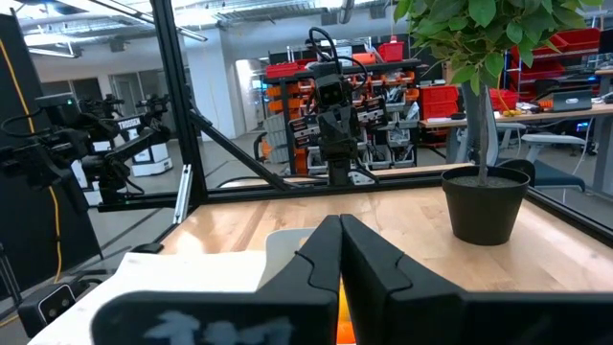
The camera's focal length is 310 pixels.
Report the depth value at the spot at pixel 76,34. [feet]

15.1 feet

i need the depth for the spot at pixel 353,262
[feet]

0.3 feet

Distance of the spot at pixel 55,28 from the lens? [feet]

14.9 feet

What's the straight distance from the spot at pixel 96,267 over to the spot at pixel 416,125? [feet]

8.5 feet

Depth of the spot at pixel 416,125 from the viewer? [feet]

7.6 feet

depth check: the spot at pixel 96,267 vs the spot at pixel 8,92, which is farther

the spot at pixel 96,267

